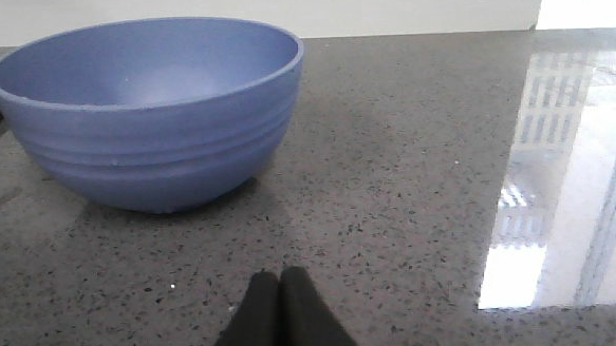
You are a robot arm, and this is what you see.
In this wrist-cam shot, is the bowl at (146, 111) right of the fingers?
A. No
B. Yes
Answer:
A.
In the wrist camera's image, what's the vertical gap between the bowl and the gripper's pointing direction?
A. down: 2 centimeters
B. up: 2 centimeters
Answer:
B.
